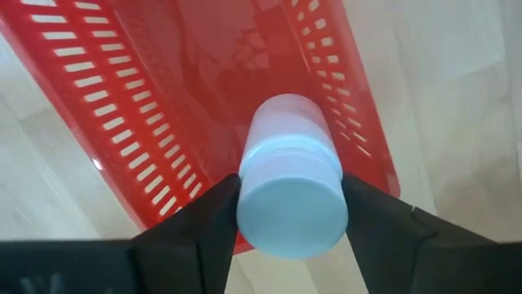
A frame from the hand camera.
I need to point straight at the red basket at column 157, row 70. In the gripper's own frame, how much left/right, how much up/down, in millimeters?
The gripper should go 68 millimeters left and 44 millimeters up.

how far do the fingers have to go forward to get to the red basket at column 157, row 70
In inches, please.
The red basket at column 157, row 70: 2.2 inches.

